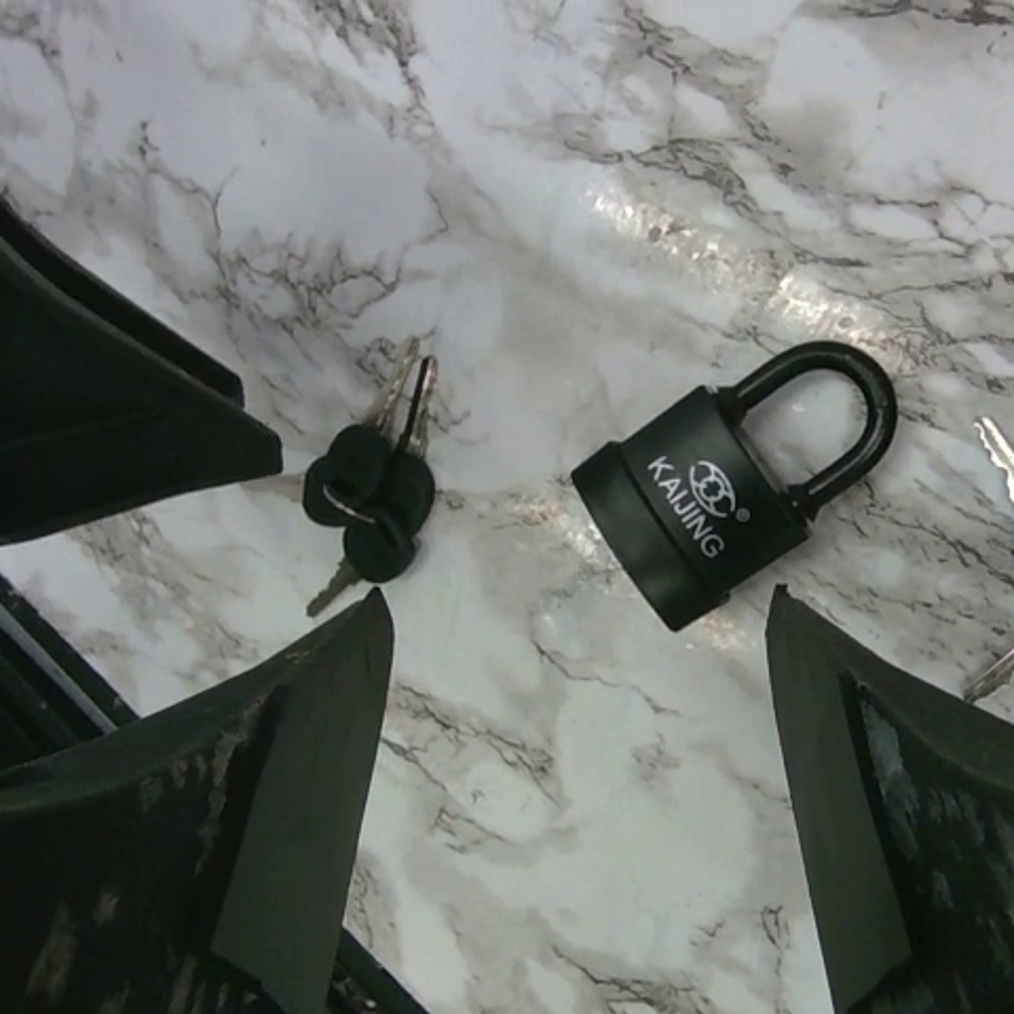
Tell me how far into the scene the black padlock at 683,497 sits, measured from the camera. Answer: 230 millimeters.
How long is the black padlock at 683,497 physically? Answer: 88 millimeters.
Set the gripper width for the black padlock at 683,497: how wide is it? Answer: 50 millimeters.
